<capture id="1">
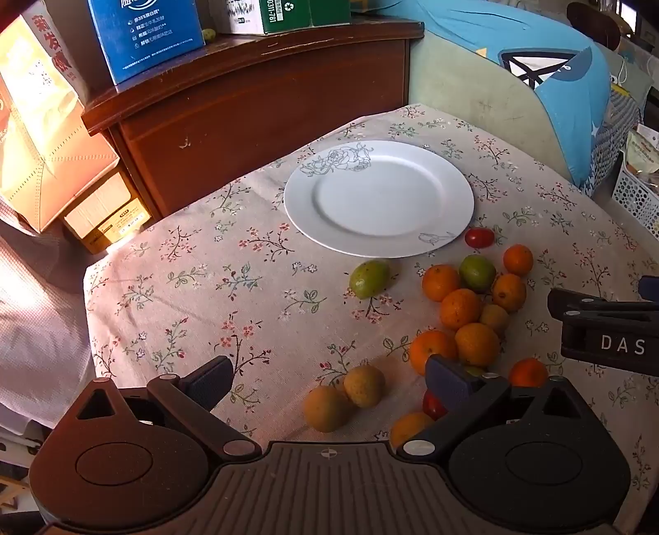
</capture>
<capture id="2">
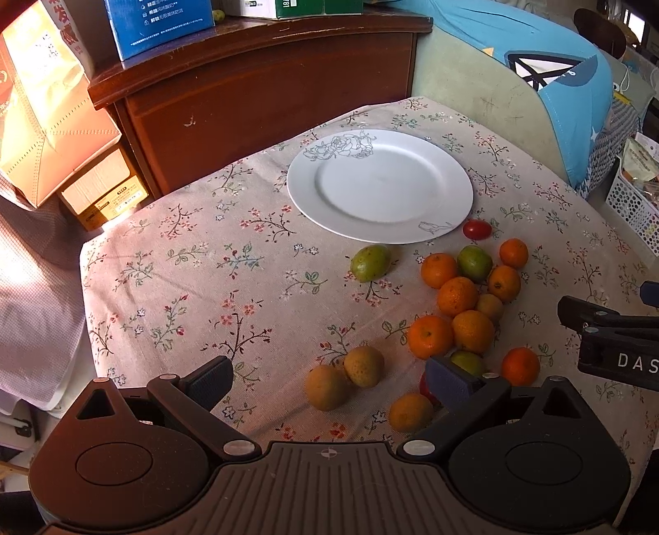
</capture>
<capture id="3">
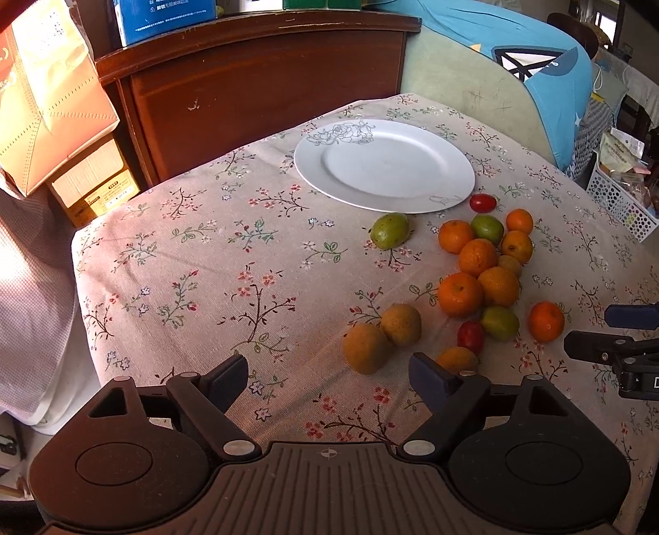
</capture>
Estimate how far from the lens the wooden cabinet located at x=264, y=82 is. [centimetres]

32.1

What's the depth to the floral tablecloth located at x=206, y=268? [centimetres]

23.6

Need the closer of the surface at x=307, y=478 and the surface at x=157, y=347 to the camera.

surface at x=307, y=478

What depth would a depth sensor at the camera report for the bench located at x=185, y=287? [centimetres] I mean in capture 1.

27.1

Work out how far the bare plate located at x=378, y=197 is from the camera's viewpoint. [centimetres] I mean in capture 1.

32.0

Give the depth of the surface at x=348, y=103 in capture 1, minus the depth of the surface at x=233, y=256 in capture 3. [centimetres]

16.0

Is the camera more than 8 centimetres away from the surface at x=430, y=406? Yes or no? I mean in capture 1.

yes

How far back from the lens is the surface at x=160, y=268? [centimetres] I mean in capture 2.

26.7

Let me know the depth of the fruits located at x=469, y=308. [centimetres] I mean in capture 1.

20.7

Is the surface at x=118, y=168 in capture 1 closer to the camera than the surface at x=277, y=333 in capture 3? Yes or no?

no

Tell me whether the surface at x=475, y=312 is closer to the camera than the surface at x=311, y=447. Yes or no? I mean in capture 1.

no

